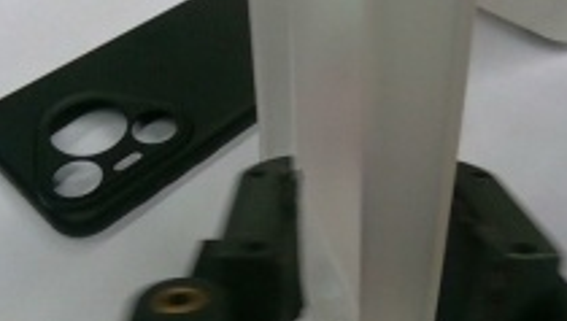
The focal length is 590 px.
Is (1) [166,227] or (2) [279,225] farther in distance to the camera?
(1) [166,227]

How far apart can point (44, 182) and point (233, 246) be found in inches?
5.99

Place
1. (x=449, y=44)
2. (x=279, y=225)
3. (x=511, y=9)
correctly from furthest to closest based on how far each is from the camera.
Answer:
(x=511, y=9)
(x=279, y=225)
(x=449, y=44)

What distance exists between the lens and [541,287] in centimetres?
7.6

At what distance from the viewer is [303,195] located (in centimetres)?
10.9

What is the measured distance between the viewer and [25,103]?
239 millimetres

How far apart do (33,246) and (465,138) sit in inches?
6.79

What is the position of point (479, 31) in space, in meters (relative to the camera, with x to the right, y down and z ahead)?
(0.097, -0.064, 0.291)

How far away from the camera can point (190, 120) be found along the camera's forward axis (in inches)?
9.21

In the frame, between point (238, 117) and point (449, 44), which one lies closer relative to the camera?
point (449, 44)

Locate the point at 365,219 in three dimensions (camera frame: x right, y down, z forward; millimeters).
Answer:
(11, 8, 77)

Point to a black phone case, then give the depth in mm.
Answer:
[128, 122], 231 mm

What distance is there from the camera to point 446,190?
76 millimetres

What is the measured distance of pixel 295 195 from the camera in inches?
4.14

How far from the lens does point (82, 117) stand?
23.9cm

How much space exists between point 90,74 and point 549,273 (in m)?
0.21

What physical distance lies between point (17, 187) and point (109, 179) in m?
0.04

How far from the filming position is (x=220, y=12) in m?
0.28
